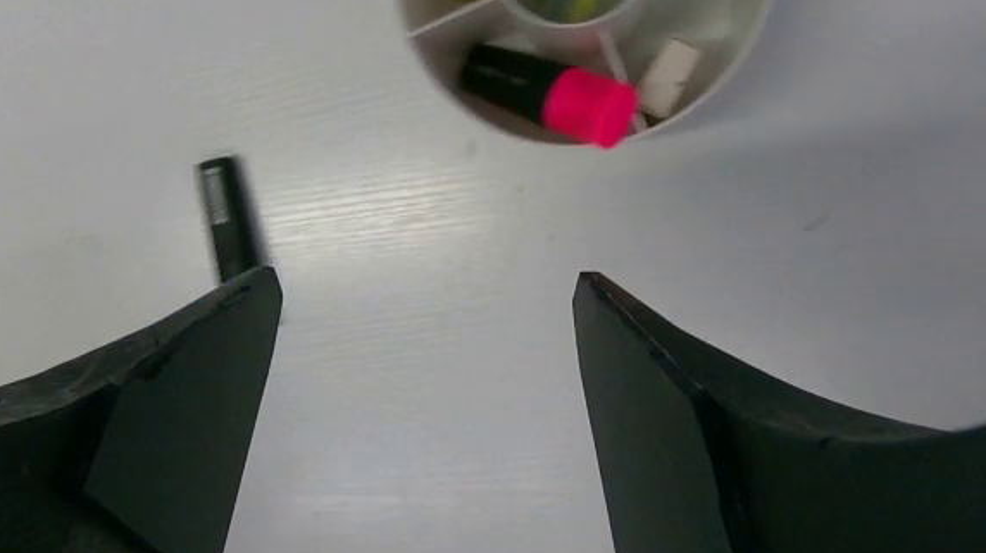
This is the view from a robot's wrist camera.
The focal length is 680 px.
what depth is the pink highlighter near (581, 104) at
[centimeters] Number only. 26.6
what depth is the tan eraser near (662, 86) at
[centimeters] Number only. 27.2
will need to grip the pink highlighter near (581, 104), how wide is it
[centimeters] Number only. 2.6
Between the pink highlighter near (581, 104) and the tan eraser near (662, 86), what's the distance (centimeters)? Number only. 3.5
